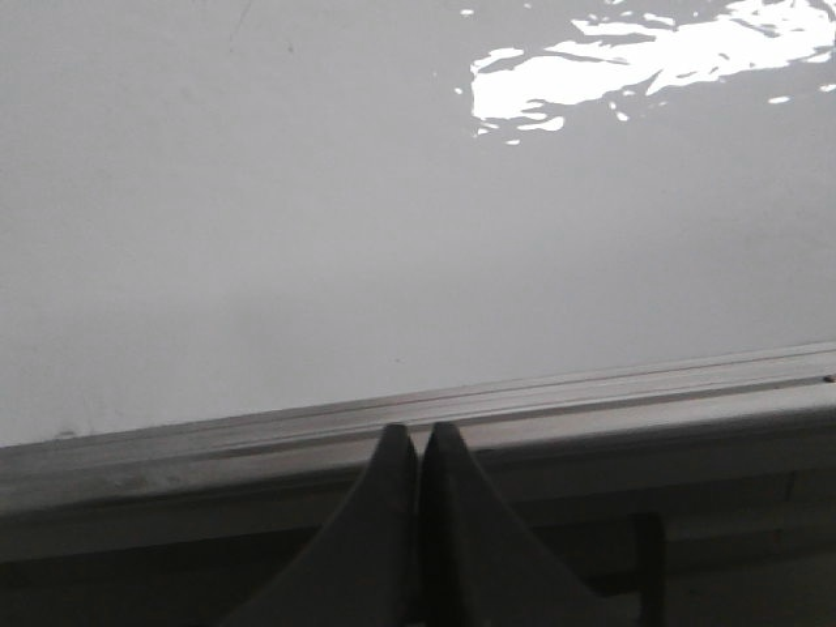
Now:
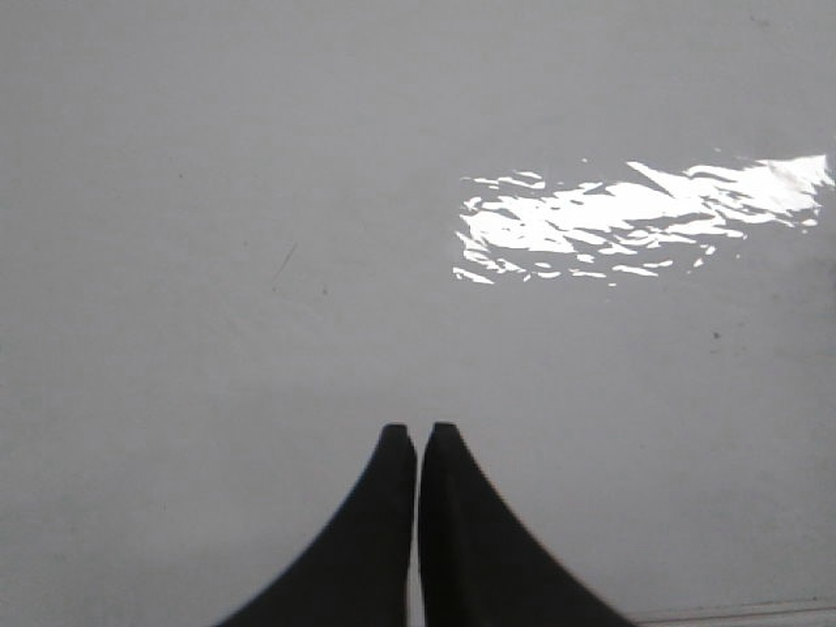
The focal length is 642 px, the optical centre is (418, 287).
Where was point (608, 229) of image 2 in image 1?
out of view
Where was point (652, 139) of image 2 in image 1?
out of view
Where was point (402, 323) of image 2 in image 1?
[385, 75]
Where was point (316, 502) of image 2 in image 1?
[301, 276]
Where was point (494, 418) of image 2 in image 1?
[496, 174]
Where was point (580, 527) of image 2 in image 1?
[596, 281]
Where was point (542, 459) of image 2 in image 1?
[552, 213]
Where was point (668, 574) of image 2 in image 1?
[695, 323]
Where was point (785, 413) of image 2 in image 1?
out of view
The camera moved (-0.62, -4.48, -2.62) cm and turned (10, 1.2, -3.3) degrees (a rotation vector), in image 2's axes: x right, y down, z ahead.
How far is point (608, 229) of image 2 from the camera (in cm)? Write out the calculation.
In image 1: out of view, so can't triangulate
Depth by eye ≈ 24.7 cm
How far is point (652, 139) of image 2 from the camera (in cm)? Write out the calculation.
In image 1: out of view, so can't triangulate
Depth by eye ≈ 25.8 cm
